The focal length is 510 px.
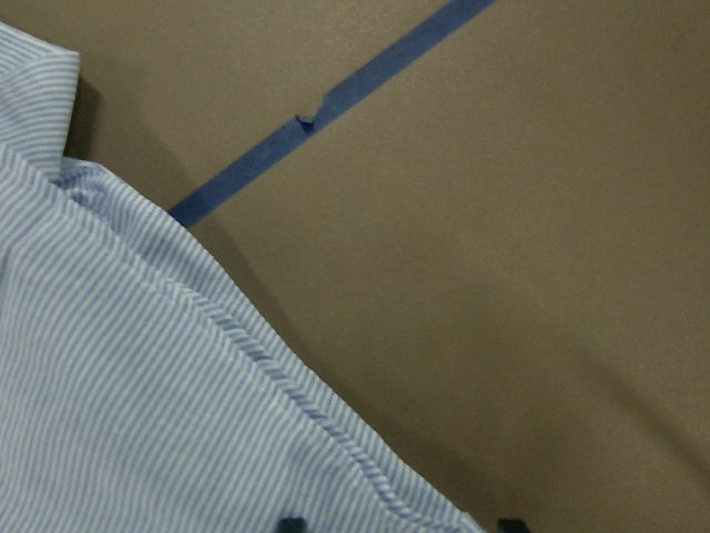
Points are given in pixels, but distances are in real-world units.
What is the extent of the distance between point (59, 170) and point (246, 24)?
0.08 meters

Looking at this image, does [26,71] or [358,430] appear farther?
[26,71]

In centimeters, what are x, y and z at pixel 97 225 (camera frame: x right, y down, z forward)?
(-8.0, -1.2, 15.7)

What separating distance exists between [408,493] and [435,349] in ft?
0.14

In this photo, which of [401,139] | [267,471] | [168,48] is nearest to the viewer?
[267,471]

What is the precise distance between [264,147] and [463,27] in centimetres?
8.0

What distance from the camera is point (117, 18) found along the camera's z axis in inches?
7.78

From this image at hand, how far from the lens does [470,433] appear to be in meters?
0.15

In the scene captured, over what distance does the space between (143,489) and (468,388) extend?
100 mm

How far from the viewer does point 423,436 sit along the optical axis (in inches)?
6.14

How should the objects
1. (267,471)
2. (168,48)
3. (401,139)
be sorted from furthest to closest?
(168,48)
(401,139)
(267,471)

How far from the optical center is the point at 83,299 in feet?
0.50

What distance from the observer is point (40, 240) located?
0.15 m

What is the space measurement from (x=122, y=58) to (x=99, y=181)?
5.2 cm

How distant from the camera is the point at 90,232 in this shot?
15.6 cm

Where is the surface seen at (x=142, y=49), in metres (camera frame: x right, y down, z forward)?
(-0.081, -0.081, 0.193)

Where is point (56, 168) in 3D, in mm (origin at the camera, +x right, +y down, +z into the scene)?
(-103, -33, 176)

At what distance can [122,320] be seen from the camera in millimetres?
151

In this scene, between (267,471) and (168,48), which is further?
(168,48)

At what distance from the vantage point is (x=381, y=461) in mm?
148

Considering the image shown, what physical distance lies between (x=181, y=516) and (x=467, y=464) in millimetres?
85

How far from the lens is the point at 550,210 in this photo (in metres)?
0.16

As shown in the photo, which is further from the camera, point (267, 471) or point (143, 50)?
point (143, 50)
